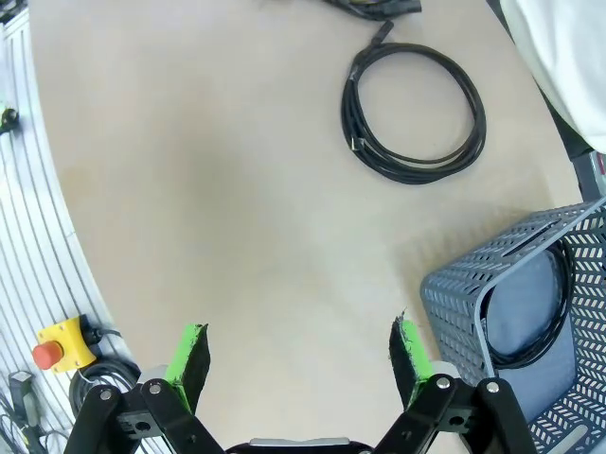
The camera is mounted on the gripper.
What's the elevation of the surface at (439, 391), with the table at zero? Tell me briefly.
Its height is 9.7 inches.

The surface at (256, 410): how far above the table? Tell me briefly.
Its height is 0.0 inches.

